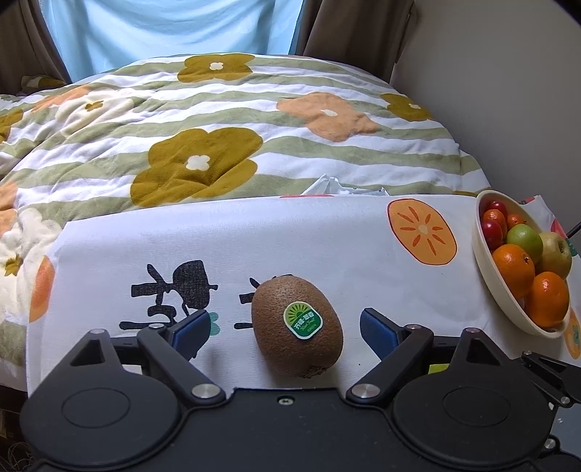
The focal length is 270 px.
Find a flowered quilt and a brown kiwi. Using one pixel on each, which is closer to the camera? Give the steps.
Flowered quilt: at (218, 138), depth ~ 54.9 cm
Brown kiwi: at (296, 327), depth ~ 13.7 cm
Compare the depths: 13.7 < 54.9
Answer: brown kiwi
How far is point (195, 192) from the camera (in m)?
0.469
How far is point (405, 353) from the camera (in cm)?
8.0
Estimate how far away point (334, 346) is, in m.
0.143
